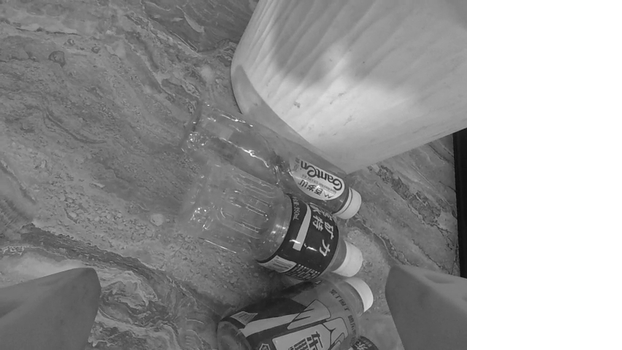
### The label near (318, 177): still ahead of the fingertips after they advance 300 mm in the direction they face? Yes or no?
No.

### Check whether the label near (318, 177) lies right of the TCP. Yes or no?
Yes.

